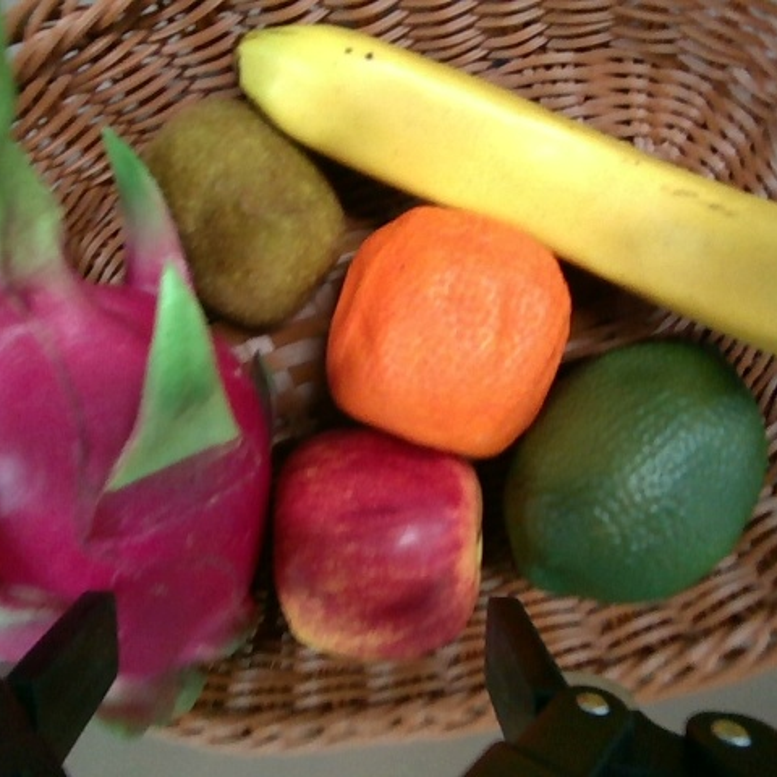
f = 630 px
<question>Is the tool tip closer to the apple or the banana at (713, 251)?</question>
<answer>The apple.</answer>
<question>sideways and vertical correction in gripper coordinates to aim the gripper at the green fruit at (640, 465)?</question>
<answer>9.0 centimeters to the right; 4.3 centimeters up.</answer>
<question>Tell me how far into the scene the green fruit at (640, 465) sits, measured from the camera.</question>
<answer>Approx. 16.7 centimeters.</answer>
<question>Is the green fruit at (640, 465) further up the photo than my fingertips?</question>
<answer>Yes.</answer>
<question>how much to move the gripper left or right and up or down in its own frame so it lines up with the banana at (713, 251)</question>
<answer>10.7 centimeters to the right; 9.9 centimeters up.</answer>
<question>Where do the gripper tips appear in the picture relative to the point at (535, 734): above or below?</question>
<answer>Above.</answer>
